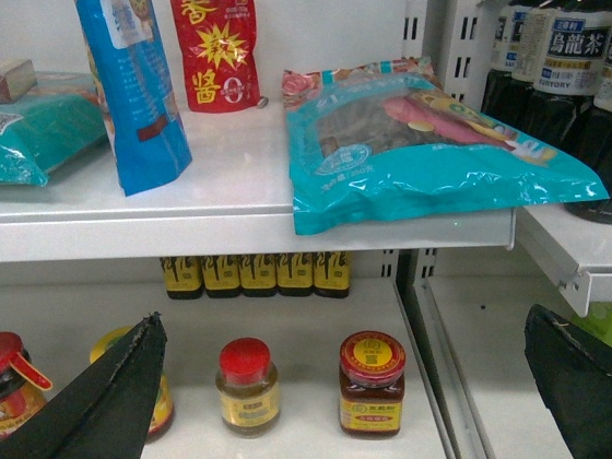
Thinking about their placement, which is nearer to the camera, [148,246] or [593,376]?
[593,376]

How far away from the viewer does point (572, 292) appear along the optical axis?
0.357 meters

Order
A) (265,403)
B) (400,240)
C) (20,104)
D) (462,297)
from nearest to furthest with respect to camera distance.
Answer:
(400,240) → (20,104) → (265,403) → (462,297)

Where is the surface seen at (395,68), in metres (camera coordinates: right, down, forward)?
(0.120, -0.218, 0.595)

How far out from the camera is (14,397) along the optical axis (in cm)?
45.4

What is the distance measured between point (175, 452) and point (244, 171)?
13.07 inches

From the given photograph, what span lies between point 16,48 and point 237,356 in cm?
49.7

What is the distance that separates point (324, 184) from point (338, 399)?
34.7cm

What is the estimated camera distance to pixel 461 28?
0.593 m

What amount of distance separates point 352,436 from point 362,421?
3.6 centimetres

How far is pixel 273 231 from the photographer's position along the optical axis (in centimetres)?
31.6

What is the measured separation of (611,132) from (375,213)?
245 mm

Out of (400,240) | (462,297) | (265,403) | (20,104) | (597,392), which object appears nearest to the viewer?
(597,392)

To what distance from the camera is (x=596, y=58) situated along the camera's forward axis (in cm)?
41.2

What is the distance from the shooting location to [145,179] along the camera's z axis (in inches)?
13.53

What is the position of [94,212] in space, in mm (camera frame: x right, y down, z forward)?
(-153, -12, 316)

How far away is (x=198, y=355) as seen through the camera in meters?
0.618

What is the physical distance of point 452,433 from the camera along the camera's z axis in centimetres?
51.9

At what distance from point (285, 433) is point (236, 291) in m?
0.276

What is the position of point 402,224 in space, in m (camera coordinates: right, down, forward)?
(0.067, -0.003, 0.304)

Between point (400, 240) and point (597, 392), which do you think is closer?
point (597, 392)

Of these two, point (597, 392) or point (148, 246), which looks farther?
point (148, 246)

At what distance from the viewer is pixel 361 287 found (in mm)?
753
